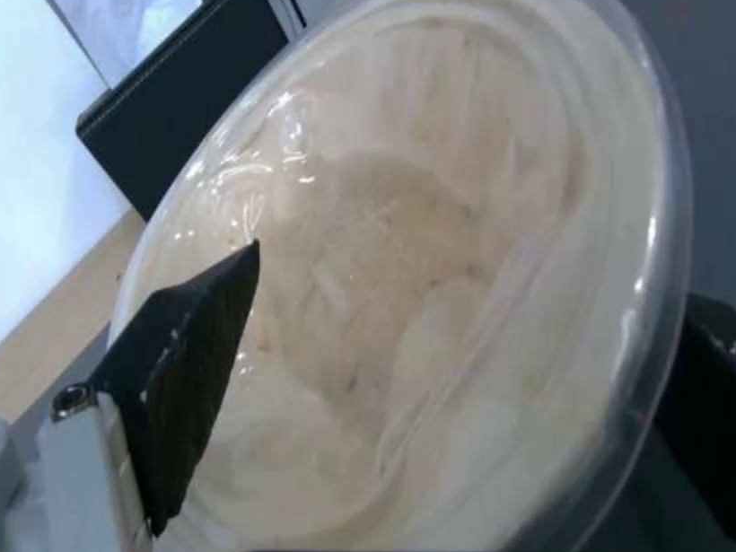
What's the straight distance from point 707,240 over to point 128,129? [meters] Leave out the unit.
0.430

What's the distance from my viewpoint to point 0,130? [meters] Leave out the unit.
0.507

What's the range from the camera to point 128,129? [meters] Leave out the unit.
0.402

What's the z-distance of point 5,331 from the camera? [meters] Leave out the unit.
0.563

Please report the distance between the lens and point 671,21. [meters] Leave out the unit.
0.199

